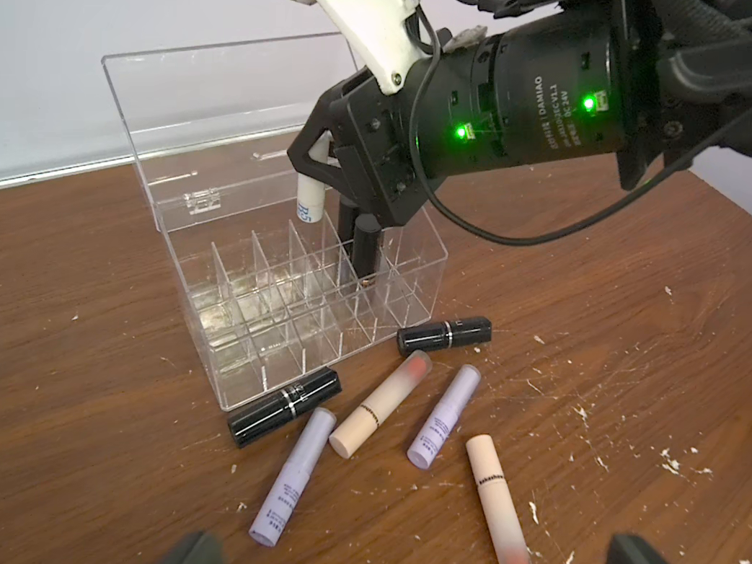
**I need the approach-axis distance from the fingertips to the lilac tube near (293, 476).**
~147 mm

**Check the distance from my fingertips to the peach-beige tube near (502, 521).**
~230 mm

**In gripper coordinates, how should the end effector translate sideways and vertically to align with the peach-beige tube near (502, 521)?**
right 57 mm / down 175 mm

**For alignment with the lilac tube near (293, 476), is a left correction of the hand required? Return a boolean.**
true

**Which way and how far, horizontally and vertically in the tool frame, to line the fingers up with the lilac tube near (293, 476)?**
left 69 mm / down 150 mm

